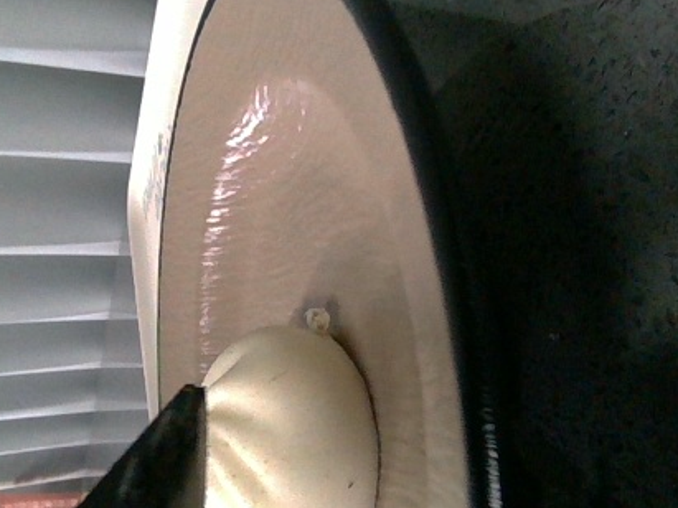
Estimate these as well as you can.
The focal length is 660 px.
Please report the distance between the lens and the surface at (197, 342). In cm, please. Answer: Roughly 25.4 cm from the viewpoint.
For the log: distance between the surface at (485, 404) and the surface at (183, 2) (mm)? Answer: That's roughly 423 mm.
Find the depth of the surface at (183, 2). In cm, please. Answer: Close to 43.6 cm.
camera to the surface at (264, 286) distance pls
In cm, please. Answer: It's about 21.6 cm away.
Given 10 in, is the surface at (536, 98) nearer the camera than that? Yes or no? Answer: yes
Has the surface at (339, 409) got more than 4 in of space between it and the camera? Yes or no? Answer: yes
